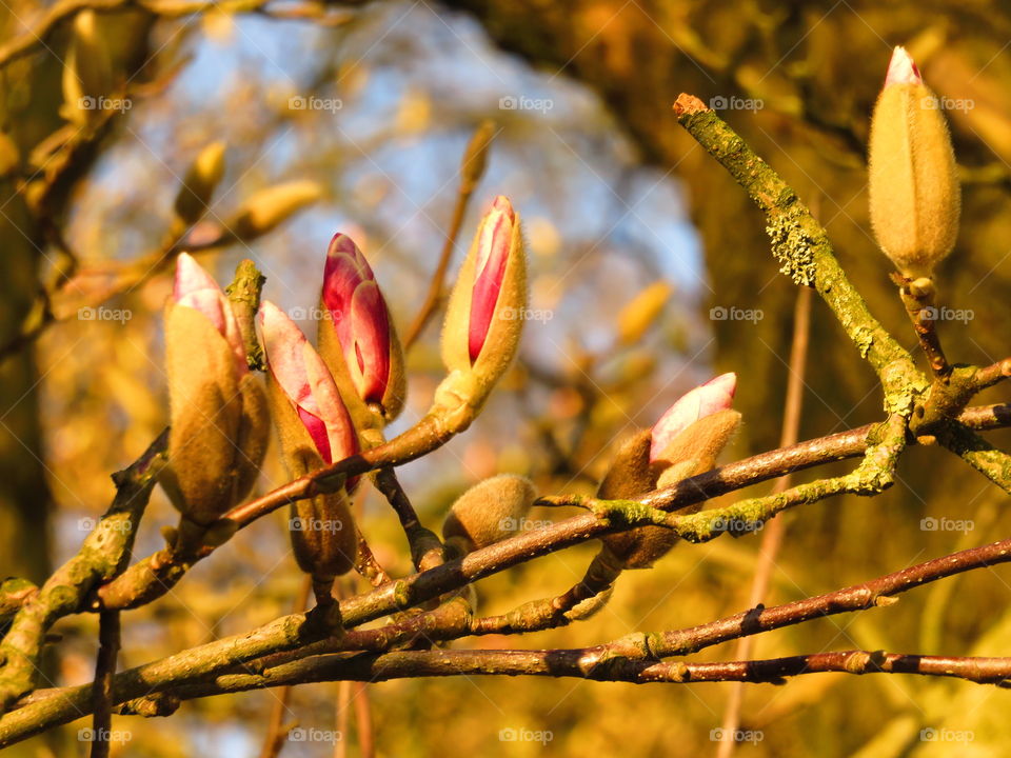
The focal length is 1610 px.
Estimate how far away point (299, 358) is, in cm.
25.4
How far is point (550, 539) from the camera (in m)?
0.241
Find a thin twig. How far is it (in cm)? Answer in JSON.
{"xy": [456, 222], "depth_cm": 42.0}
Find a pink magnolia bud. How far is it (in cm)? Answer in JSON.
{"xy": [359, 318], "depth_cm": 27.6}
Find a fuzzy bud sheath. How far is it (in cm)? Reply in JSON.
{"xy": [311, 444], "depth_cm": 25.4}
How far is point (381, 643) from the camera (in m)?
0.256
